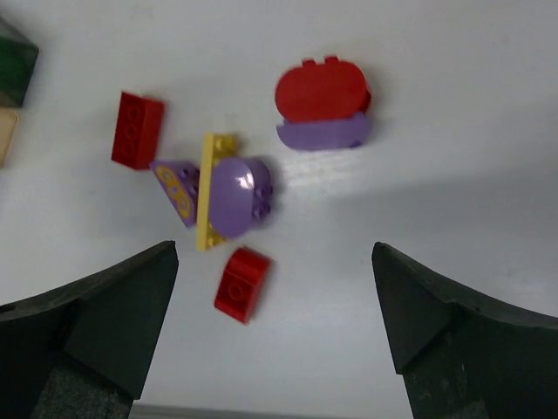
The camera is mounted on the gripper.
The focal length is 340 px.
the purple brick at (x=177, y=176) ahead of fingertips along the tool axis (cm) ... 11.7
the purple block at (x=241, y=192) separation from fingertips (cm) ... 12.0
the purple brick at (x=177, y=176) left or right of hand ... left
